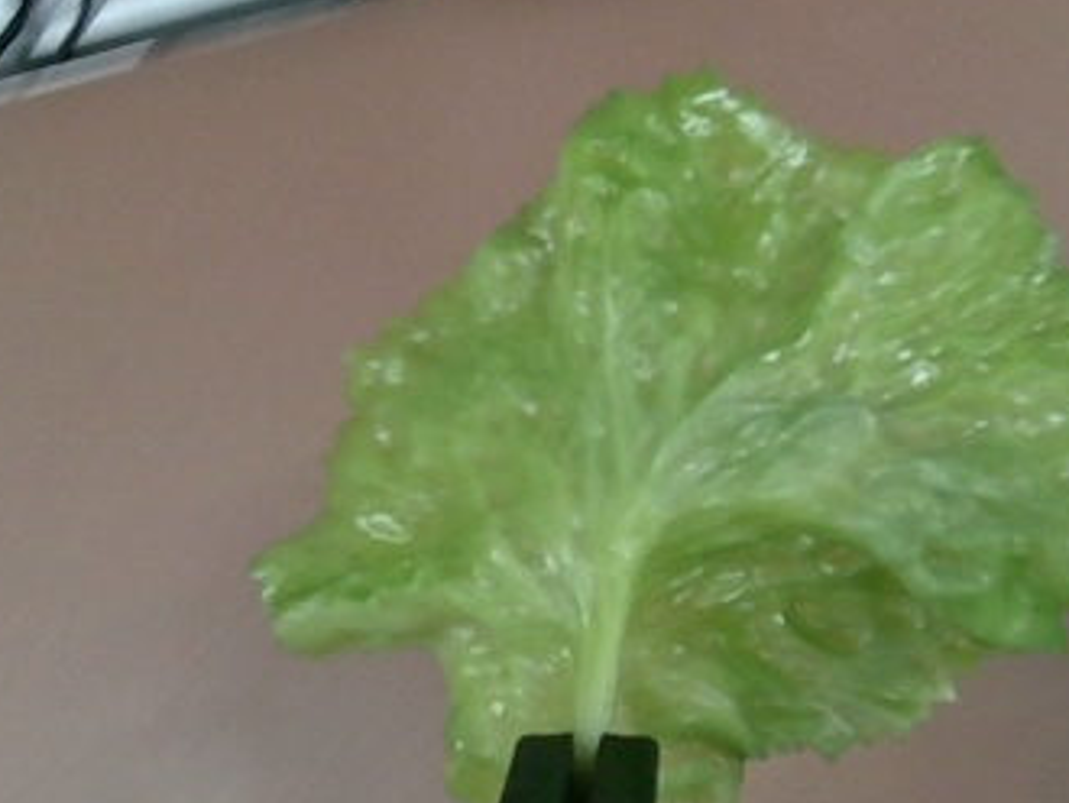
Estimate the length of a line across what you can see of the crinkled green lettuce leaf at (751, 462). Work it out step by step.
True size ≈ 12.0 cm
Edge pixels: (451, 771), (1018, 188)
Apparent size = sqrt((1018 - 451)^2 + (771 - 188)^2) = 813 px
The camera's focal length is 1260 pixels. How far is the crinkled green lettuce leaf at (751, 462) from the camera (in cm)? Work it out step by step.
Distance from the camera = focal length * true size / apparent size = 1260 * 12.0 / 813 = 18.6 cm
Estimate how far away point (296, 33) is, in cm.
41.8
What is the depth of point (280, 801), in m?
0.356
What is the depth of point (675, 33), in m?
0.407
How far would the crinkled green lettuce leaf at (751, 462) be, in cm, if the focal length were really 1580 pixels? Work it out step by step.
Distance from the camera = focal length * true size / apparent size = 1580 * 12.0 / 813 = 23.3 cm
